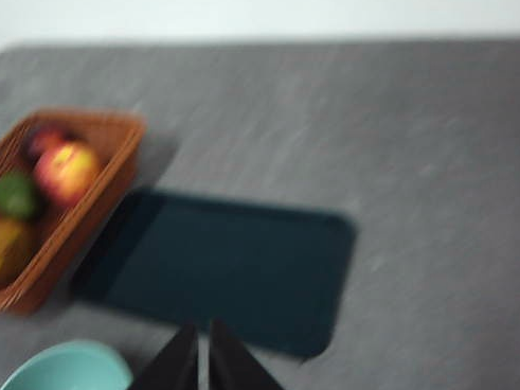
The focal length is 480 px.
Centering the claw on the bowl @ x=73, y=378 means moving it 0.108 m left and 0.199 m down.
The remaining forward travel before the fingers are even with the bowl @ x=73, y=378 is 0.225 m.
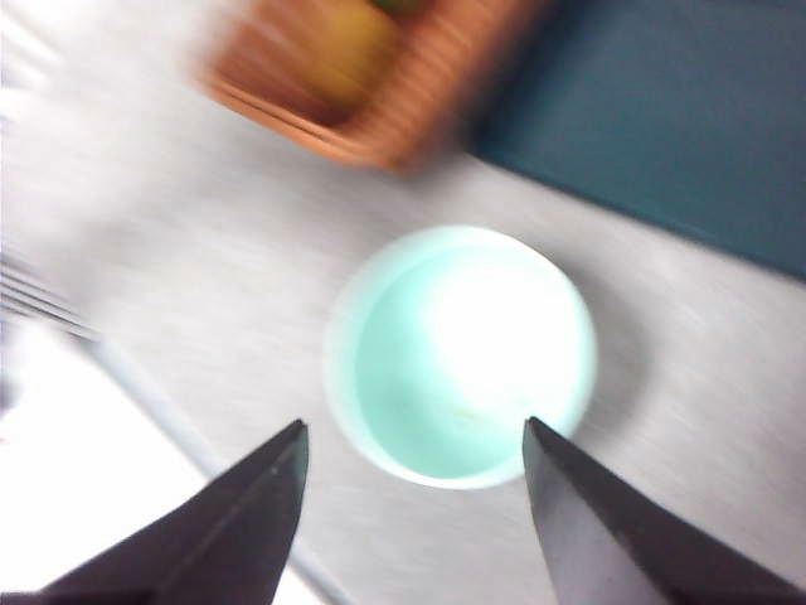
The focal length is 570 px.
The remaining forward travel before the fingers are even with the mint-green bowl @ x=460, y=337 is 0.188 m.
